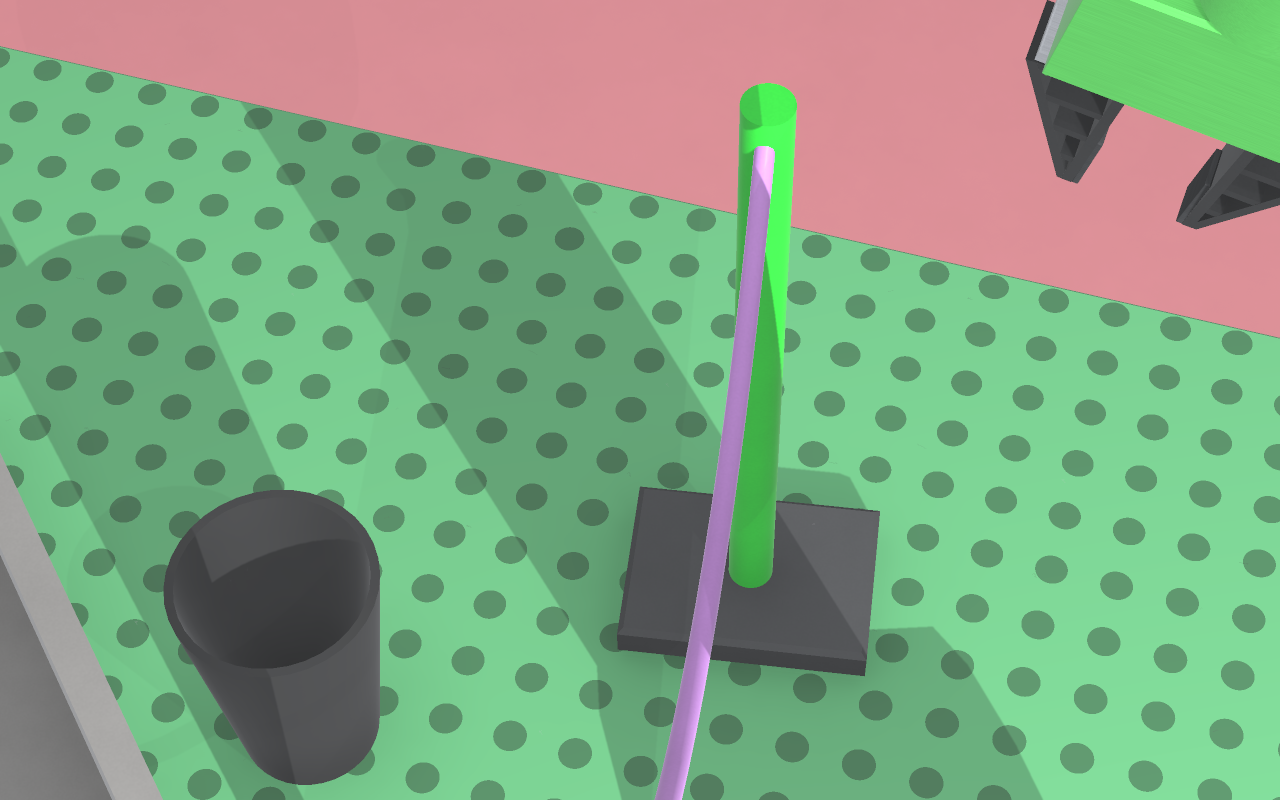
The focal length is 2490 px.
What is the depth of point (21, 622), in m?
0.886
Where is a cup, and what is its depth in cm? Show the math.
Position in the image: (283, 612)
Edge pixels: (177, 637), (379, 637)
Apparent size = 379 - 177 = 202 px
Physical size ≈ 6.3 cm
Distance = focal length · physical size / apparent size = 2490 · 6.3 / 202 = 77.7 cm
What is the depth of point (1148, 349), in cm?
94.7
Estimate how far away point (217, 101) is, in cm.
102.6
